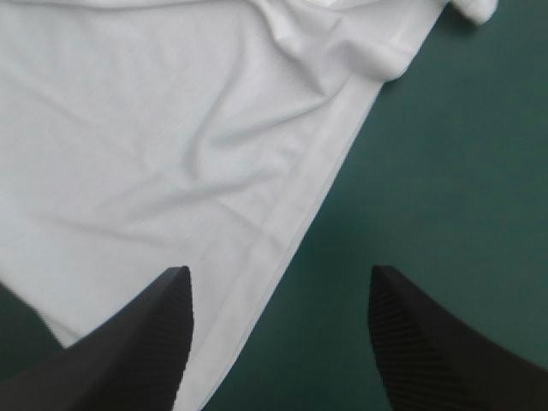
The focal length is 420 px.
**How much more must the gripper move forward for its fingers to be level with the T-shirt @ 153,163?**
0.179 m.

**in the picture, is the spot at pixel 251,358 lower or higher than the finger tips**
Lower.

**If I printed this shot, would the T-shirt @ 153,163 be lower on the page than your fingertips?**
No.

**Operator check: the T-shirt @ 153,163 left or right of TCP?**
Left.

